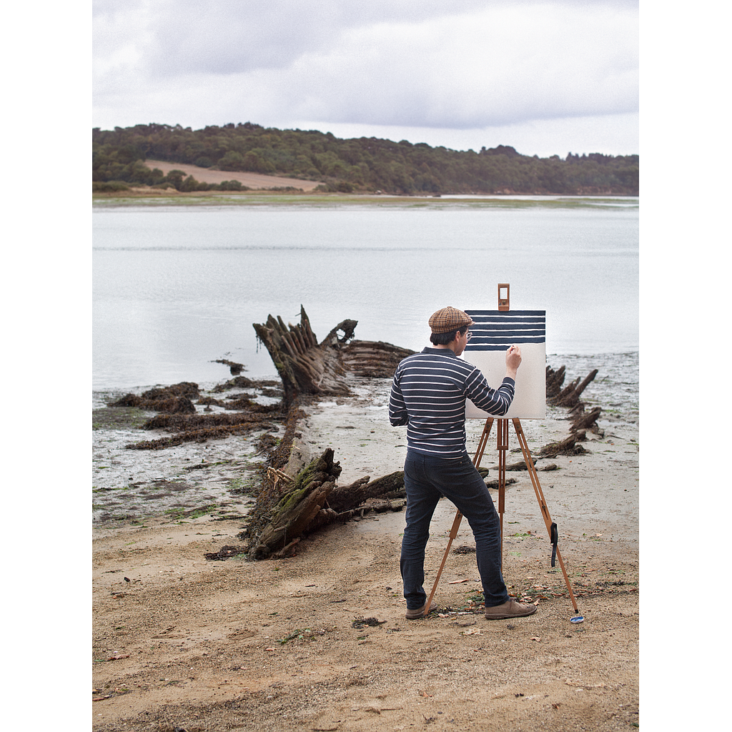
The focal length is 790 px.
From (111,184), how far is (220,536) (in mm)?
33852

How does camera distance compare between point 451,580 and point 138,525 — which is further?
point 138,525

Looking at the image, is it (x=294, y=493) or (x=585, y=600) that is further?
(x=294, y=493)

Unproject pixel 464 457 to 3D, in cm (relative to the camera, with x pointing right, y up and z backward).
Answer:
(48, -45, -389)

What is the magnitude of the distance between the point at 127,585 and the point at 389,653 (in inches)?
86.9

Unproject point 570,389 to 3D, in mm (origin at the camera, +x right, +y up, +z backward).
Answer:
(3045, -356, -11766)

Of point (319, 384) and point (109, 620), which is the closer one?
point (109, 620)

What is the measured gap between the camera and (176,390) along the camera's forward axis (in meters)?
13.8

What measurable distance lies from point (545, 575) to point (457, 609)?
0.73 m

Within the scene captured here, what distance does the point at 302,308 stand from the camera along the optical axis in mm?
13906

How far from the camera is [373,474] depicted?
7.75 meters

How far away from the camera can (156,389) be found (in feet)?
45.2

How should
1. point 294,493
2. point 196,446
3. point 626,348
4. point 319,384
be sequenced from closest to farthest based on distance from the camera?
1. point 294,493
2. point 196,446
3. point 319,384
4. point 626,348

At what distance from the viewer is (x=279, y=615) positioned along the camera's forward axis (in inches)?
174

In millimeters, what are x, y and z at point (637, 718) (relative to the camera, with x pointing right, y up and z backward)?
(1022, -1326, -2975)

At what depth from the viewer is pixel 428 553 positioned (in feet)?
17.4

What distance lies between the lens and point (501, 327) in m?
4.30

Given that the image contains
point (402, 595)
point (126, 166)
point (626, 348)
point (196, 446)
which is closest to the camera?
point (402, 595)

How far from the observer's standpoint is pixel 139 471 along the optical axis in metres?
8.79

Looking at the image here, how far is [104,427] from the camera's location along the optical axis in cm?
1120

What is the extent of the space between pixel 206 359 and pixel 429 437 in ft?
51.6

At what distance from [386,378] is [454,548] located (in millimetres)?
8619

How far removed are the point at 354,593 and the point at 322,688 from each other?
4.55ft
